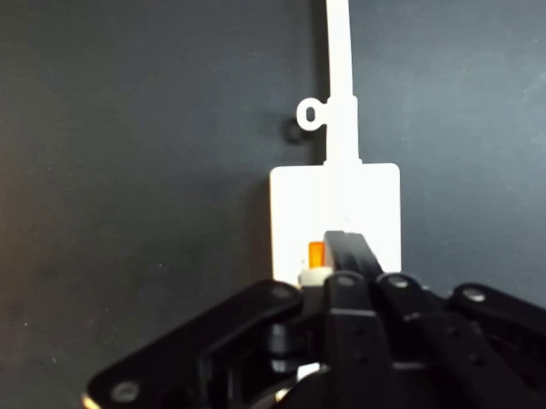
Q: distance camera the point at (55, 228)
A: 22 cm.
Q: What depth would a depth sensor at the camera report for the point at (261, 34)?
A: 22 cm.
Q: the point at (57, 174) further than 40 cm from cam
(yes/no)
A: No.
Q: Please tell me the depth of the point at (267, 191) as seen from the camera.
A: 22 cm.
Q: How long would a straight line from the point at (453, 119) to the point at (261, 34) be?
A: 10 cm.
